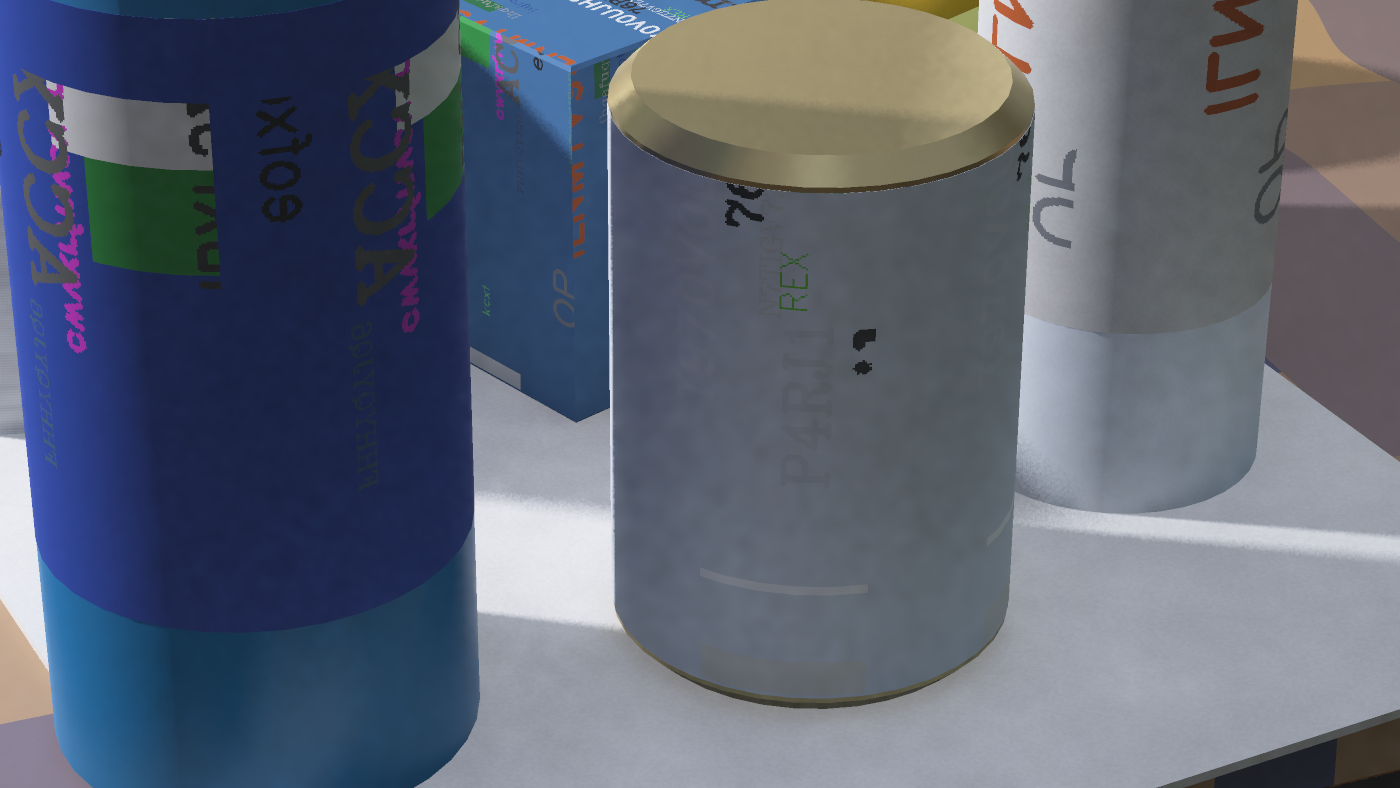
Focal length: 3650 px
distance from camera to the point at (x=364, y=629) (centimeters)? Leave out the unit.
Answer: 61.1
distance from camera to the point at (x=881, y=89) (centimeters)? Leave out the unit.
Answer: 62.5
distance from camera to the can located at (x=815, y=346) (centimeters)? Leave out the unit.
Answer: 61.5
